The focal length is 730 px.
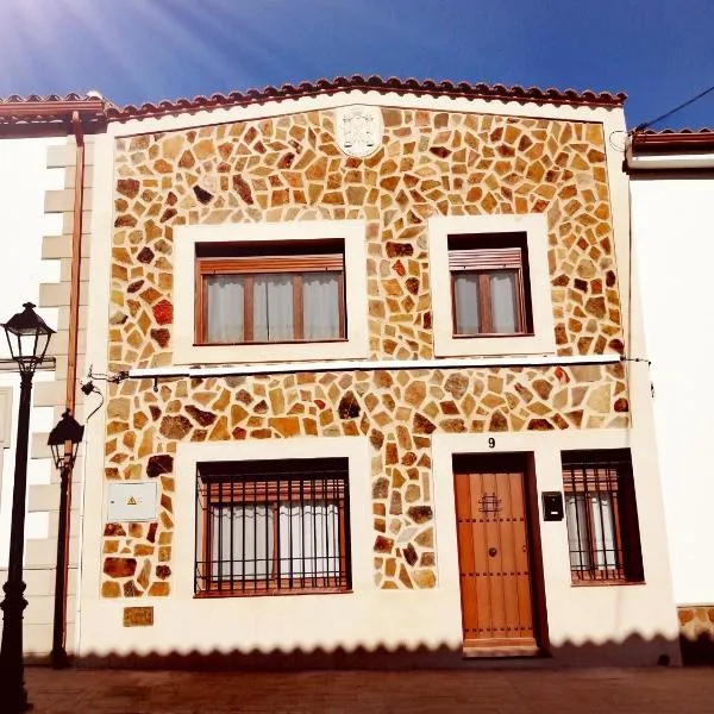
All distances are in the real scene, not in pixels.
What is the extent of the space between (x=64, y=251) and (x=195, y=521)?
3.46 metres

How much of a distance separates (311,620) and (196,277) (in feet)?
13.3

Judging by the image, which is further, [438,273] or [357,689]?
[438,273]

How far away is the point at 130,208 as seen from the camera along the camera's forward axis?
860 centimetres

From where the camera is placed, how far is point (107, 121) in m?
8.80

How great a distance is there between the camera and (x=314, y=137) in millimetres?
8703

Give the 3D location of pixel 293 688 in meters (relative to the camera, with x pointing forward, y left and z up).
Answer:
(6.78, 0.59, -3.08)

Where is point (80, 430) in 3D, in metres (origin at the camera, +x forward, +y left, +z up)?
(7.97, 3.03, -0.80)

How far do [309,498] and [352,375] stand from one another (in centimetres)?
144

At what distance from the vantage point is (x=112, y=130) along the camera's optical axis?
8.78 m

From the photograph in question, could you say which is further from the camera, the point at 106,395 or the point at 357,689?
the point at 106,395

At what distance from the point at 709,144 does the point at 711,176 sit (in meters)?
0.38

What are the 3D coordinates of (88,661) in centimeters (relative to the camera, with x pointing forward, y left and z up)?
(753, 277, -314)

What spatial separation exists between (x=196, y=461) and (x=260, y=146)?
3771 mm

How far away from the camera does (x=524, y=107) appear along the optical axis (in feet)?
28.8

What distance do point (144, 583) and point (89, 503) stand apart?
1047mm

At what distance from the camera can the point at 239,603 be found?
301 inches

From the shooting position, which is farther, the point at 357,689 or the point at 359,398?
the point at 359,398

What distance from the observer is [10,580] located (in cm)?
616

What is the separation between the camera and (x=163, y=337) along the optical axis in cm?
827

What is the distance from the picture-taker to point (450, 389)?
8.11 m
